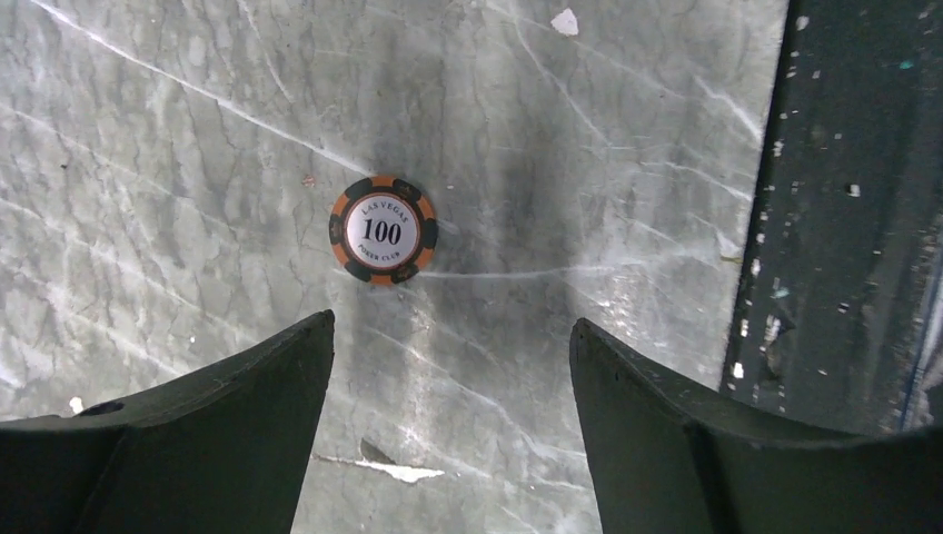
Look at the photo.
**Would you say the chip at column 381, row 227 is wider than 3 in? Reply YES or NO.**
NO

